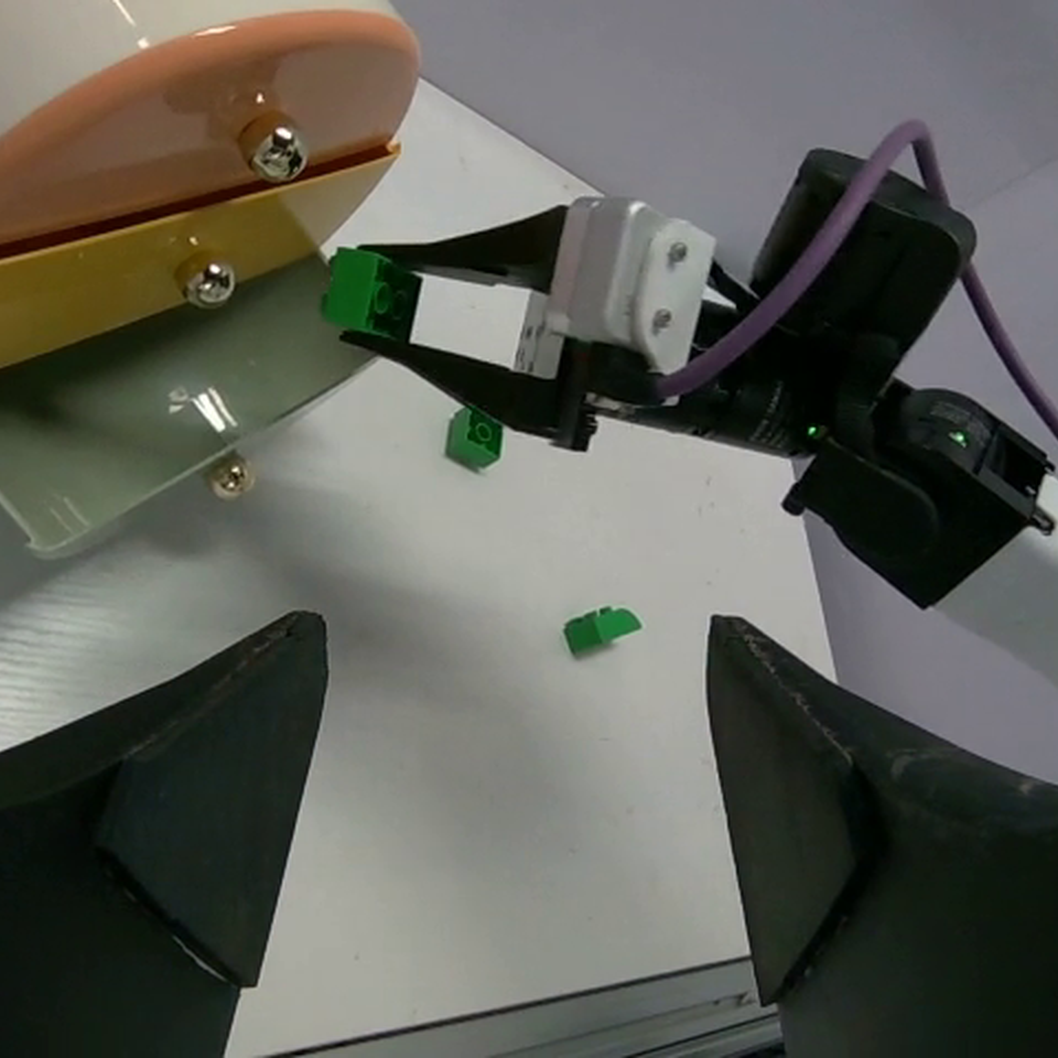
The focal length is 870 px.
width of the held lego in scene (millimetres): 38
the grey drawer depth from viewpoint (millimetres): 349
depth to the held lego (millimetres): 356
